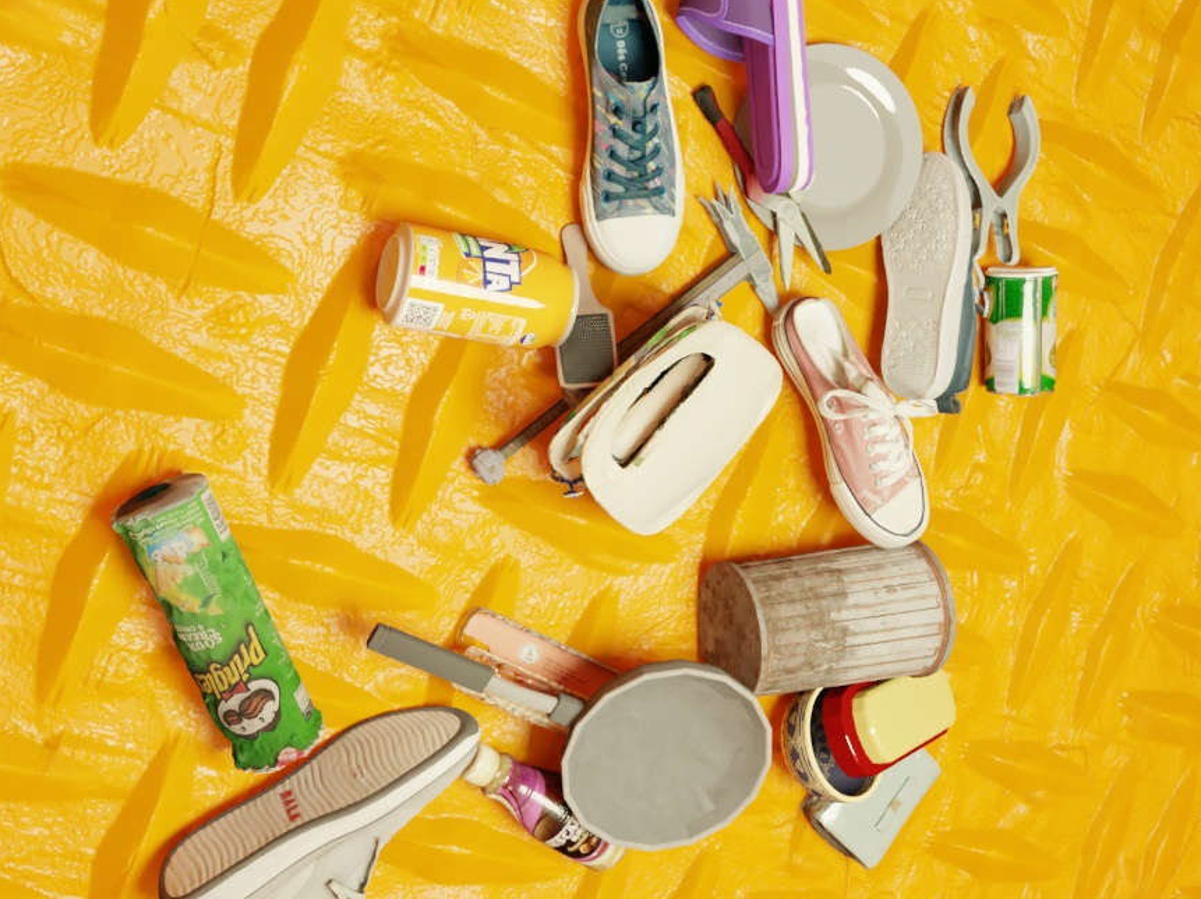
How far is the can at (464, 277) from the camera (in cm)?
98.4
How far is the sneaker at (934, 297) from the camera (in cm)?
116.9
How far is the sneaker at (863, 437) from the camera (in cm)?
110.9
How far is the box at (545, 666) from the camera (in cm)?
108.3
